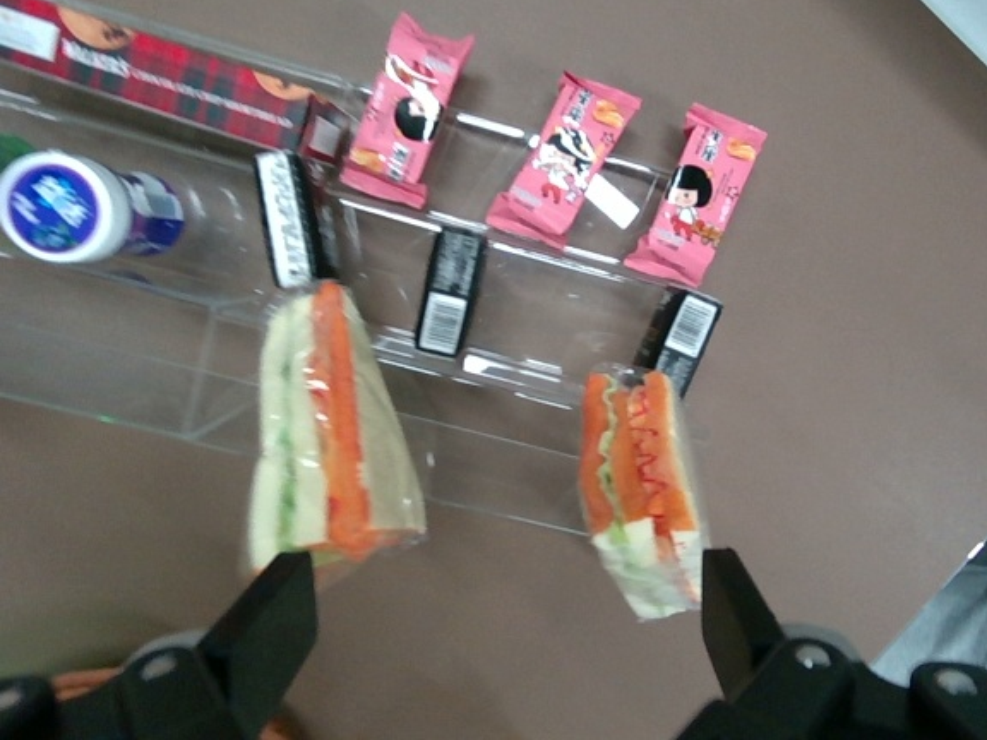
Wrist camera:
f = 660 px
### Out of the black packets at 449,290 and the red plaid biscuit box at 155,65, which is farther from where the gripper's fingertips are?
The red plaid biscuit box

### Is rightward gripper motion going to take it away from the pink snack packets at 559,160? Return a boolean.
False

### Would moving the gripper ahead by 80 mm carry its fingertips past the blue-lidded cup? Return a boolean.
False

